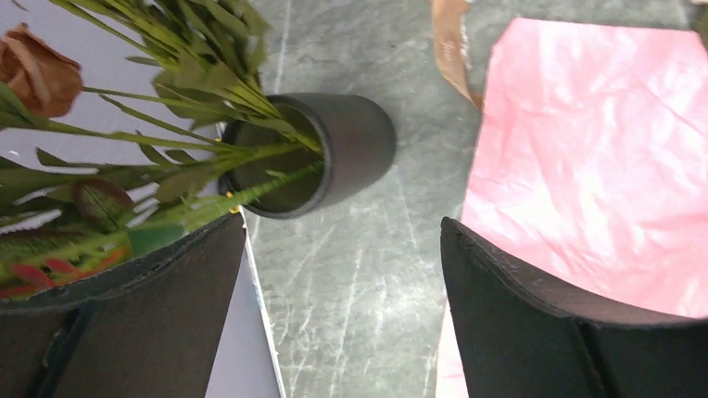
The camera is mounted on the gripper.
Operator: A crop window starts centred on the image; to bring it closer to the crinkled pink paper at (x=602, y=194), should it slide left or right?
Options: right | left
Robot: right
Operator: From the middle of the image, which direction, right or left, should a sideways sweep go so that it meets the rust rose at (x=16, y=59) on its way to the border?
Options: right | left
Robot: left
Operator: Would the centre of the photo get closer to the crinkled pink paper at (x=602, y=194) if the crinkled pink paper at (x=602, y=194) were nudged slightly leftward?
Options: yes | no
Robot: yes
